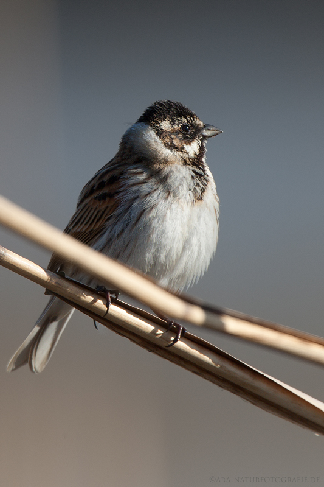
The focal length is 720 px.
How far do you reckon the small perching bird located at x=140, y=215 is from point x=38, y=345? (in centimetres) 6.9 centimeters.
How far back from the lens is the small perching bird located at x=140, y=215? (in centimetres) 28.3 centimeters.
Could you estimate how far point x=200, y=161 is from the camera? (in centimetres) 30.8 centimeters.
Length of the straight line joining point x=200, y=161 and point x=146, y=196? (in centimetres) 3.6 centimeters.
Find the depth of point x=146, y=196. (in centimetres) 28.5 centimeters.
